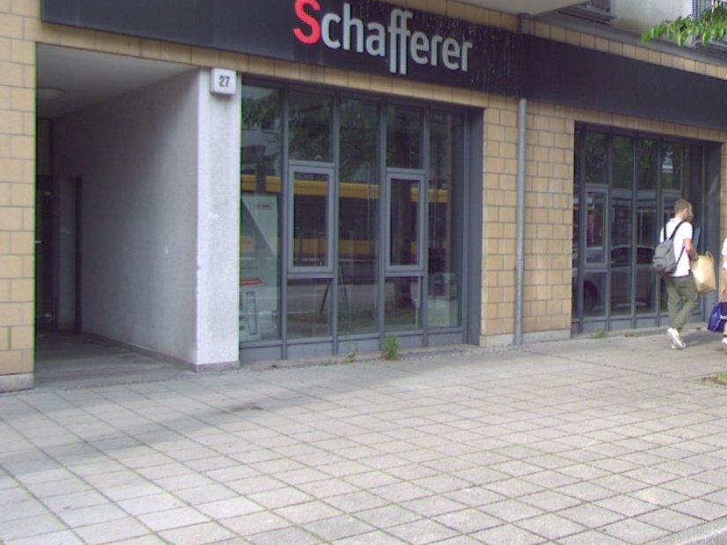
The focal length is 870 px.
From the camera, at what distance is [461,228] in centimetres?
1136

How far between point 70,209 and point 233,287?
501 cm

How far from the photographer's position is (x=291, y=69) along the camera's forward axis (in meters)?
9.39

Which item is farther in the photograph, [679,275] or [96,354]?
[679,275]

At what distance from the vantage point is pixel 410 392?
7.89 meters

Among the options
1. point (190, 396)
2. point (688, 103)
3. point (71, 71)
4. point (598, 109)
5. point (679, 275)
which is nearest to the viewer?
point (190, 396)

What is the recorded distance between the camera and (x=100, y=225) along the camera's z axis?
11.6m

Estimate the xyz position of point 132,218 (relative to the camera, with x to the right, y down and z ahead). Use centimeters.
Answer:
(-265, -61, 1058)

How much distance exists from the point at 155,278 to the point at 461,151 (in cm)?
413

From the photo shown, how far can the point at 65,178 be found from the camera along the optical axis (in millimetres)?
13163

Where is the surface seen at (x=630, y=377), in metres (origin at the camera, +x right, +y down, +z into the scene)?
(2.74, 1.04, 8.68)

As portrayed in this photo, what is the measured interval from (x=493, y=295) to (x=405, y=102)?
260 centimetres

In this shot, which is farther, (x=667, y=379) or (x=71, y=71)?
(x=71, y=71)

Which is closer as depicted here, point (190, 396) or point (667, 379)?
point (190, 396)

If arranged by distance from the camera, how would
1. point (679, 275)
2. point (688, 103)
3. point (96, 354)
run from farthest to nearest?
1. point (688, 103)
2. point (679, 275)
3. point (96, 354)

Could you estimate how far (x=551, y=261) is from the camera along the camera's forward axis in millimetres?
11651

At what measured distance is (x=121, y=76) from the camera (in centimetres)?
978

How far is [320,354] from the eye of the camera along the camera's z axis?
10.2m

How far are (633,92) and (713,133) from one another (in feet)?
7.43

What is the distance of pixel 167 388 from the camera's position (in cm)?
817

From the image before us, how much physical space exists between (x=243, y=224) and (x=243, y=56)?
8.02ft

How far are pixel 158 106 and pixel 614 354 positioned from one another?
595cm

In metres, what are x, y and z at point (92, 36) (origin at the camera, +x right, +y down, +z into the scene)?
(-2.42, -2.08, 8.28)
